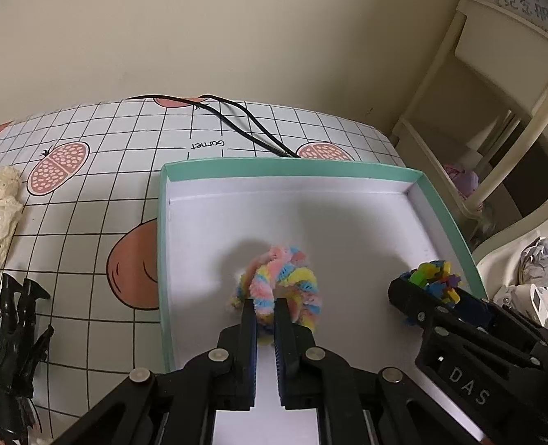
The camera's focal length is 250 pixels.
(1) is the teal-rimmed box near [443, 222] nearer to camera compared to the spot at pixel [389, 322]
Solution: no
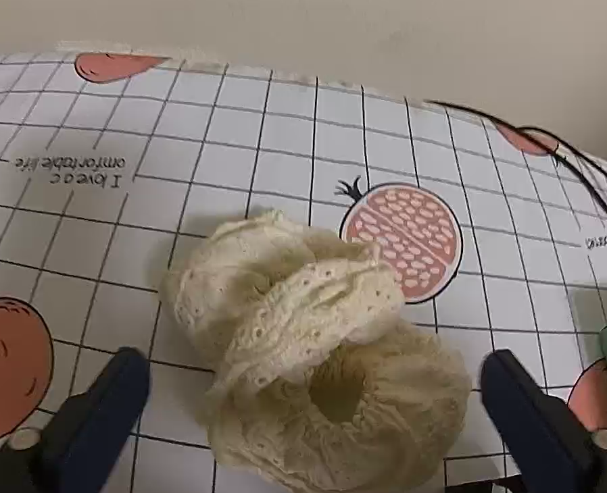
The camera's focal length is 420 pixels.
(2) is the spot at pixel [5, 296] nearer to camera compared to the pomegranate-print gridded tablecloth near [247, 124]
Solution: yes
